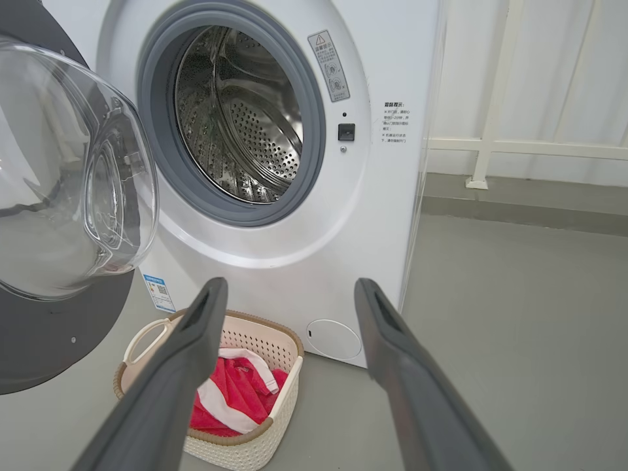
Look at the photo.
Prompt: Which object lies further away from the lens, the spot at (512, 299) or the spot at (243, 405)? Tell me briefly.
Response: The more distant is the spot at (512, 299).

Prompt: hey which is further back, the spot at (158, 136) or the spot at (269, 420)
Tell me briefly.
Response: The spot at (158, 136) is further away.

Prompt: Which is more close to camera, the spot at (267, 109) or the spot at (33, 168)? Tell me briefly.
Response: The spot at (33, 168) is closer.

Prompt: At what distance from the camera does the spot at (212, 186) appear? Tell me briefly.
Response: I'd say 66.3 centimetres.

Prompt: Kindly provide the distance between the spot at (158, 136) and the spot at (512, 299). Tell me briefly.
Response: It's about 89.1 centimetres.

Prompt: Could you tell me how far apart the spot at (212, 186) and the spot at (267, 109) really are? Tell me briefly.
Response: Straight line: 29.1 centimetres.

